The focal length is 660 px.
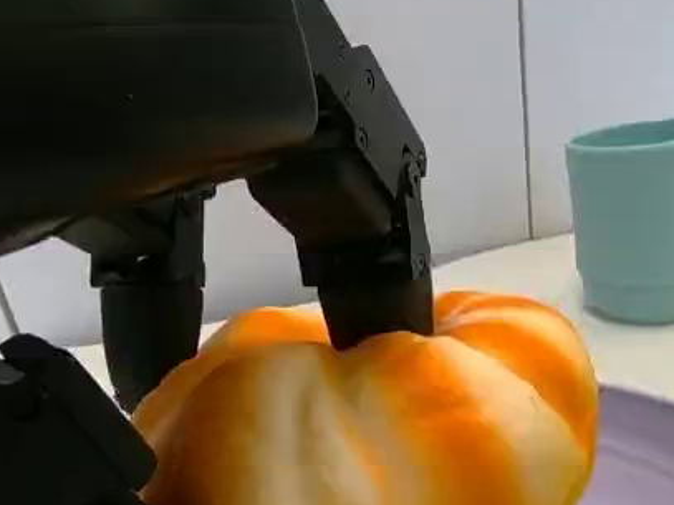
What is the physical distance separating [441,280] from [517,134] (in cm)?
11.6

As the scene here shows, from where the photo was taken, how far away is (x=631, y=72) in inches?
17.39

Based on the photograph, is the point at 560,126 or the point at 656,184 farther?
the point at 560,126

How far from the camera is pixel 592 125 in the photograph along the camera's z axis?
45.1cm

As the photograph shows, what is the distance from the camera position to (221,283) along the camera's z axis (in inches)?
18.14

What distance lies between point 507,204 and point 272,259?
16.9cm

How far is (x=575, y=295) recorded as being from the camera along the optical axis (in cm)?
36.1

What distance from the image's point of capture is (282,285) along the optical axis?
467mm

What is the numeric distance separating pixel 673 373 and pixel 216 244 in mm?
293

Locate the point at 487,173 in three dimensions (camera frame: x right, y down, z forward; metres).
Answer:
(0.103, -0.054, 0.454)

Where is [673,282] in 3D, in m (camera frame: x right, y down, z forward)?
(0.156, 0.014, 0.303)

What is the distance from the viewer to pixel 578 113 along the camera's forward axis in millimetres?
447

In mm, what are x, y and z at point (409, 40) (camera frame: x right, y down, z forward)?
(45, -132, 420)

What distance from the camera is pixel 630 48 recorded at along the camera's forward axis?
1.433 feet

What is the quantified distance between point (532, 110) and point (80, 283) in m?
0.330

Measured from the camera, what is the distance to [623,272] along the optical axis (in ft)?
1.022

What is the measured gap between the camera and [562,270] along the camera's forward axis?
395 millimetres

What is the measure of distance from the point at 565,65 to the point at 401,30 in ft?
0.364

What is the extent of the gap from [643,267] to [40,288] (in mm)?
379
